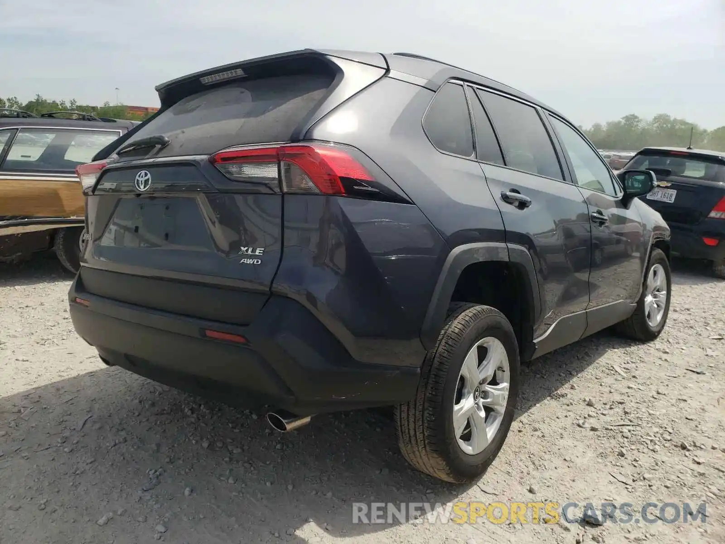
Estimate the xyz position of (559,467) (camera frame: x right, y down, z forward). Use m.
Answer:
(0.94, 0.93, 2.68)

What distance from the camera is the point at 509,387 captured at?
8.64 feet

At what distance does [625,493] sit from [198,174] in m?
2.27

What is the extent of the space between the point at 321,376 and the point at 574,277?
186 centimetres

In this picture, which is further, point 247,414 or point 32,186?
point 32,186

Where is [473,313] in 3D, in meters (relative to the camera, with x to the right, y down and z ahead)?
(0.47, 0.17, 2.39)

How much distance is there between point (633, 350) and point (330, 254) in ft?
11.4

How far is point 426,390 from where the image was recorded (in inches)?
85.7

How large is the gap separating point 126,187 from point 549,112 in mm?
2541

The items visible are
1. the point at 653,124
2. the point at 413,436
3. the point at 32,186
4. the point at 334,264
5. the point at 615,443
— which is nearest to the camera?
the point at 334,264

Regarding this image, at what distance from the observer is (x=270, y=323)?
6.12 ft

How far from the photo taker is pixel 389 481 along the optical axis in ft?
8.27

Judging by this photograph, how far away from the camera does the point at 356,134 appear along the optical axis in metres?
2.02

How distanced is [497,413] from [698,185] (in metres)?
6.11

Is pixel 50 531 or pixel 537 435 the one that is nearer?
pixel 50 531

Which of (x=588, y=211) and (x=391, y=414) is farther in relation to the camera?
(x=588, y=211)

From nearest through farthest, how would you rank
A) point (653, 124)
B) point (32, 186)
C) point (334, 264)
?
point (334, 264), point (32, 186), point (653, 124)

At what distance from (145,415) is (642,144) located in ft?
184

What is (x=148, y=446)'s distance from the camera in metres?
2.72

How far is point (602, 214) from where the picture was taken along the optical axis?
3.56 meters

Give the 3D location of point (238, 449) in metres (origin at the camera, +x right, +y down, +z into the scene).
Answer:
(-0.60, 0.86, 2.72)

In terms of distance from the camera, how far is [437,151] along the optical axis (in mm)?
2324

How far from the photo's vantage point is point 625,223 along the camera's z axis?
386 centimetres
